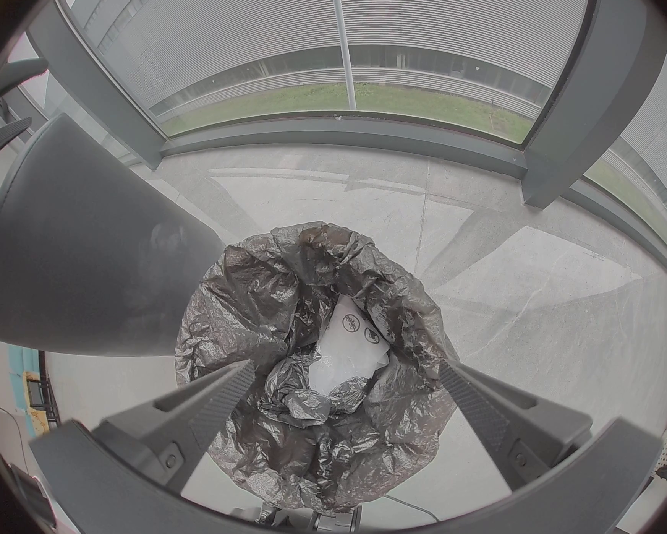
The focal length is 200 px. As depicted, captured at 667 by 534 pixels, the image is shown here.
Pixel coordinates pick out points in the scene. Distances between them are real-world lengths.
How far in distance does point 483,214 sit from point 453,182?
101mm

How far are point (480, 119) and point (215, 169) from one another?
32.33 inches

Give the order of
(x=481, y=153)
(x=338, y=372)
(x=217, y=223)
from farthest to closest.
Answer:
(x=217, y=223), (x=481, y=153), (x=338, y=372)

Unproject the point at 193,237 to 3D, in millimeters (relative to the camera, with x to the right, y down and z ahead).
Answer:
(-248, -51, 306)

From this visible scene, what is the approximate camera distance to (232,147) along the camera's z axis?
576mm

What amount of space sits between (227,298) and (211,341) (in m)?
0.042

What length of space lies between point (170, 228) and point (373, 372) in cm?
35.8

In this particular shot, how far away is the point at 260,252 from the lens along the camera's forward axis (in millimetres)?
157

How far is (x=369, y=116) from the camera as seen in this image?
0.436m

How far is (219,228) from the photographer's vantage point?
483 mm

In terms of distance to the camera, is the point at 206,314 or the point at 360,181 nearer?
the point at 206,314

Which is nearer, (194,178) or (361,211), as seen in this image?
(361,211)

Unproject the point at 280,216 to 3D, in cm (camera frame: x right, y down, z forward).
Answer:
(-12.4, -11.9, 45.2)

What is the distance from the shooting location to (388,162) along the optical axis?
17.27 inches

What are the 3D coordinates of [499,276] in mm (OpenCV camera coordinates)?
(332, 20, 322)

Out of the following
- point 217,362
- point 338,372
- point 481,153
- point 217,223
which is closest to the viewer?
point 217,362

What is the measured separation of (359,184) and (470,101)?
0.411 metres

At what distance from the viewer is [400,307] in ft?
0.490

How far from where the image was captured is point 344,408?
0.208 meters

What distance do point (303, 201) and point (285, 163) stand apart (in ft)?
0.500

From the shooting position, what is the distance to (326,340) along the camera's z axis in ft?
0.778

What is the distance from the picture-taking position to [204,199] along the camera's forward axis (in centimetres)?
53.2

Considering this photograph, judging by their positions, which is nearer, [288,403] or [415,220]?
[288,403]
